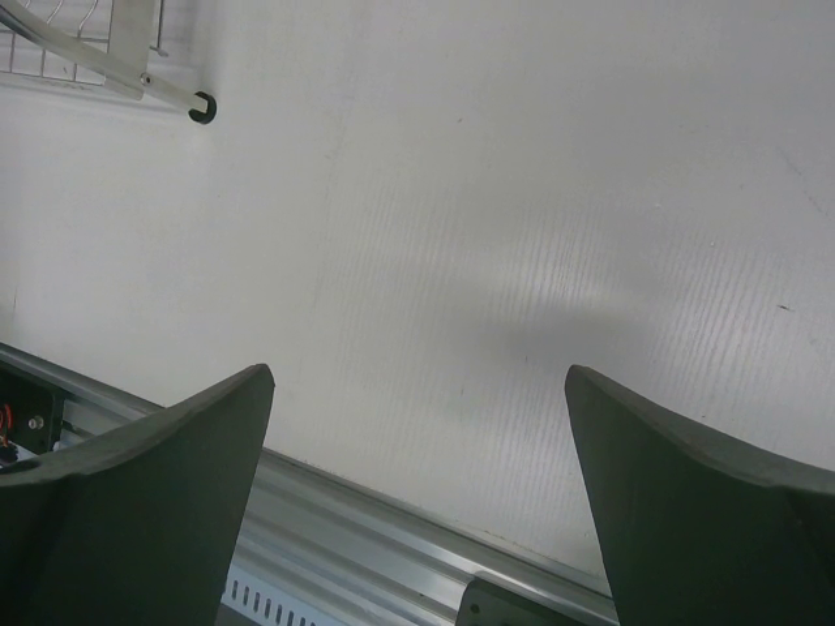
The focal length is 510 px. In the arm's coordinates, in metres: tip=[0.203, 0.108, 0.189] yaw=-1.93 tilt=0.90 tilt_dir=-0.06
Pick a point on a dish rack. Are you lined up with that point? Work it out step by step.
Dish rack: pixel (73, 58)
Where the gripper would land if lowered vertically: (520, 338)
Offset right in the picture ≈ -0.248 m
Offset up in the picture ≈ 0.171 m
Picture right, in the arm's axes = (cos(yaw), sin(yaw)) = (cos(-1.93), sin(-1.93)) = (-0.352, -0.936)
Picture up, in the arm's axes = (-sin(yaw), cos(yaw)) = (0.936, -0.352)
Move = offset right × picture right + offset up × picture up = -0.248 × (-0.352, -0.936) + 0.171 × (0.936, -0.352) = (0.247, 0.172) m
New position = tip + move = (0.203, 0.108) + (0.247, 0.172) = (0.450, 0.280) m
Distance to move = √(0.247² + 0.172²) = 0.301 m
Lined up (within 0.02 m)? 0.301 ≥ 0.02, so no
